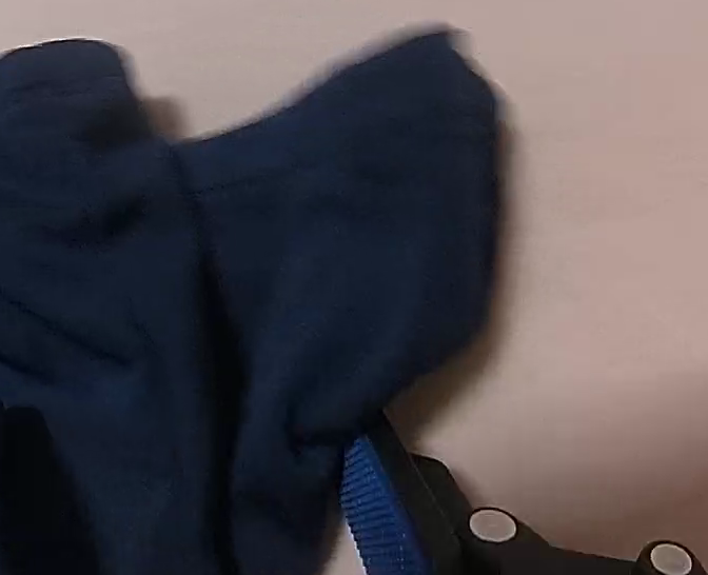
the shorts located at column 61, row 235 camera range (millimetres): 122
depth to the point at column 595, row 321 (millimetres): 122
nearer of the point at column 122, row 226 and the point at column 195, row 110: point at column 122, row 226
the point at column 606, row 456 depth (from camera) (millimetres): 113
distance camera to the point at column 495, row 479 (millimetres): 115
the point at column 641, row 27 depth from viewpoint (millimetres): 140
